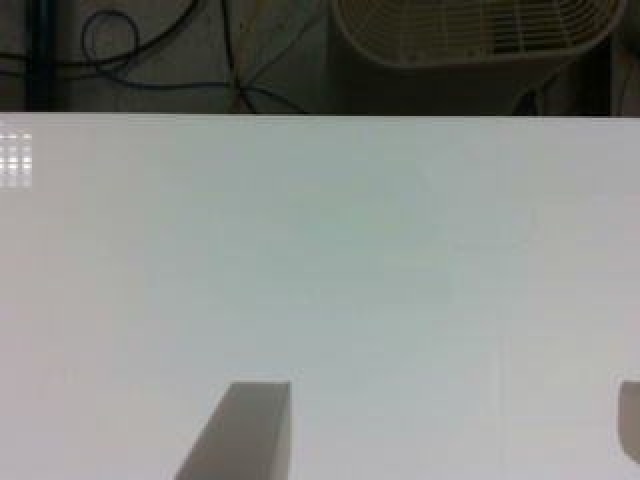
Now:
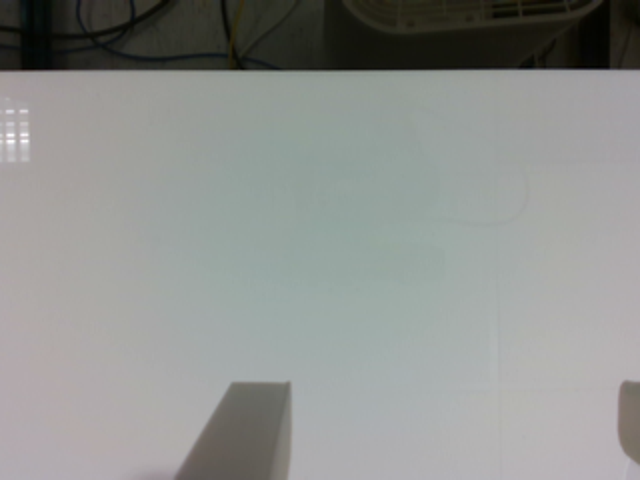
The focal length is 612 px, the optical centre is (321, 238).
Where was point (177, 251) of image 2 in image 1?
[175, 303]
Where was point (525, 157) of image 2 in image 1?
[528, 212]
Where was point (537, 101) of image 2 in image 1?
[540, 156]
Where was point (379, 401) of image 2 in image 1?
[379, 459]
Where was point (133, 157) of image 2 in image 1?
[132, 208]
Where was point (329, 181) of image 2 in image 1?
[330, 234]
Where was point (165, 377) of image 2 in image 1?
[160, 432]
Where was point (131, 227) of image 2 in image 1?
[128, 278]
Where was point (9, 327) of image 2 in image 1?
[3, 378]
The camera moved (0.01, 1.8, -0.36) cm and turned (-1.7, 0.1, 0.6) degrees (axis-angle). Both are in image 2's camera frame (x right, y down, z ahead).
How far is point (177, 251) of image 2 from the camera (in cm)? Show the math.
Match in image 1: (175, 303)
Lens distortion: small
With the camera's turn undone = (175, 303) rotated by (1.7, -0.1, -0.6) degrees = (175, 286)
Parallax in y = 286 − 251 = 35 px
Pixels from centre = 286 − 238 = 48 px
Depth = (focal length × move down − pixels from centre × move ahead) ÷ parallax = (612 × 1.8 − 48 × (-0.36)) ÷ 35 = (1101.6 − (-17.28)) ÷ 35 = 1118.88 ÷ 35 = 32.0 cm
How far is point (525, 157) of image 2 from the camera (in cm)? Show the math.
Match in image 1: (528, 212)
Lens distortion: small
With the camera's turn undone = (528, 212) rotated by (1.7, -0.1, -0.6) degrees = (527, 192)
Parallax in y = 192 − 157 = 35 px
Pixels from centre = 192 − 238 = -46 px
Depth = (focal length × move down − pixels from centre × move ahead) ÷ parallax = (612 × 1.8 − (-46) × (-0.36)) ÷ 35 = (1101.6 − 16.56) ÷ 35 = 1085.04 ÷ 35 = 31.0 cm
